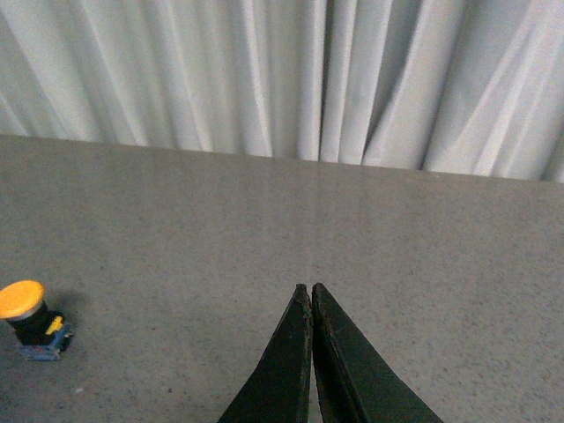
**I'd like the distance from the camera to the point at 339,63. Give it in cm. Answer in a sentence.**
The point at 339,63 appears at a camera distance of 50.8cm.

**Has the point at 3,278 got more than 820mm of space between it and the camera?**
no

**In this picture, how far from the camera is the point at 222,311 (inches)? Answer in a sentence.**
In this image, the depth of the point at 222,311 is roughly 14.0in.

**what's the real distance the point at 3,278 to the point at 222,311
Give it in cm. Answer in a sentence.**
Going straight from the point at 3,278 to the point at 222,311 covers 26.4cm.

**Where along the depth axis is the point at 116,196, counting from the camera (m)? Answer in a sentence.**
The distance from the camera to the point at 116,196 is 0.548m.

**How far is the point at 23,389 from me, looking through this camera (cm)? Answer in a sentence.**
The point at 23,389 lies at roughly 29.1cm from the camera.

